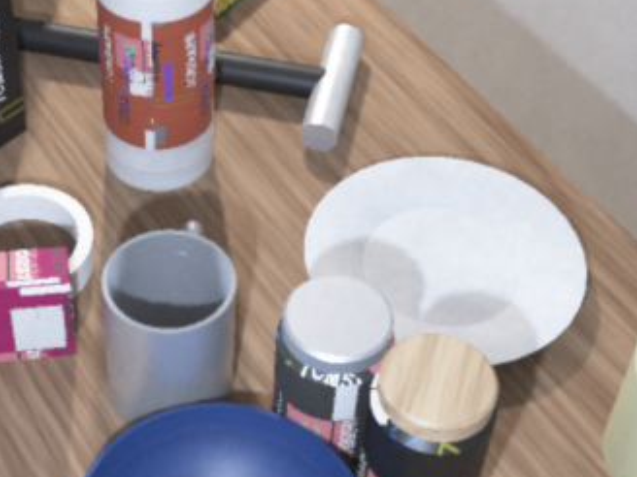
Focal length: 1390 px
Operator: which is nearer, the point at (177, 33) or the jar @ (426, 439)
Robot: Closer: the jar @ (426, 439)
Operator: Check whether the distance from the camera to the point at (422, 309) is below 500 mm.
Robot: No
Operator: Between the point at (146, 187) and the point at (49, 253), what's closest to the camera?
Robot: The point at (49, 253) is nearer.
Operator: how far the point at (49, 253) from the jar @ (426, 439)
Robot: About 256 mm apart.
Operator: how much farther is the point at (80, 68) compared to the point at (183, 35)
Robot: By about 176 mm.
